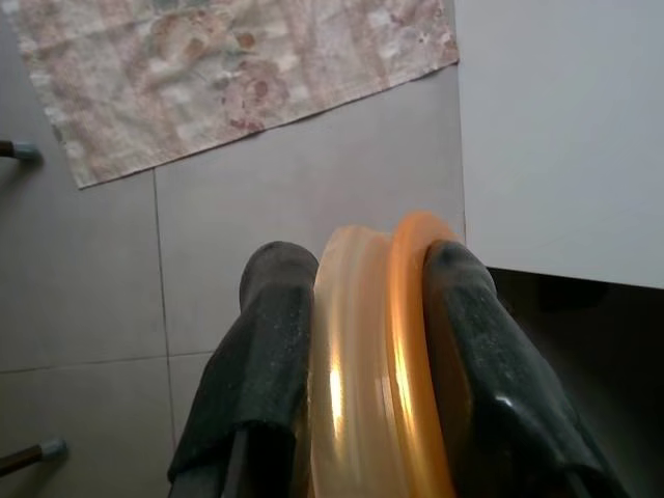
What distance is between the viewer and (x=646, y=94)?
392 mm

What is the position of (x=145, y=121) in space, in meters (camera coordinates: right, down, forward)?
(-0.293, -0.194, 0.637)

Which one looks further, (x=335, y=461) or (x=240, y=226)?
(x=240, y=226)

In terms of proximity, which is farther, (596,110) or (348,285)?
(596,110)

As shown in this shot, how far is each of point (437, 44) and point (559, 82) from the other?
280 millimetres

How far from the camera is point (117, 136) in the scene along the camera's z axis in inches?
24.82

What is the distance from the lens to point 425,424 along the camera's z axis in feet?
0.204

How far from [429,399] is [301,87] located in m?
0.675

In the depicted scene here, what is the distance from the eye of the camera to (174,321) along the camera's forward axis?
655mm

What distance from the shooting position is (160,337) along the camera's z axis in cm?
65.1

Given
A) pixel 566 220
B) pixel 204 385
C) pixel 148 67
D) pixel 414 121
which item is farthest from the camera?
pixel 414 121

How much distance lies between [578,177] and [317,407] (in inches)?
20.07

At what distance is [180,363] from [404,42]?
2.096 ft

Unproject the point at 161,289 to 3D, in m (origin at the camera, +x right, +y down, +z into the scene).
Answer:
(-0.274, 0.064, 0.650)

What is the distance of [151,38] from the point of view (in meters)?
0.631

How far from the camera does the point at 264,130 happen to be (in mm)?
668

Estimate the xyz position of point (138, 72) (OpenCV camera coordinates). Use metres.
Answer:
(-0.302, -0.268, 0.630)

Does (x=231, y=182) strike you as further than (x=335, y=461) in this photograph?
Yes

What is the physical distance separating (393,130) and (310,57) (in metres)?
0.178

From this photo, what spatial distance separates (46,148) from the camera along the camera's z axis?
0.613 m

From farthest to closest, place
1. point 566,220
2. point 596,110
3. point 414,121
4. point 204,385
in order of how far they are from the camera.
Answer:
point 414,121, point 566,220, point 596,110, point 204,385

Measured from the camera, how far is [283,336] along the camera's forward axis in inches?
2.46
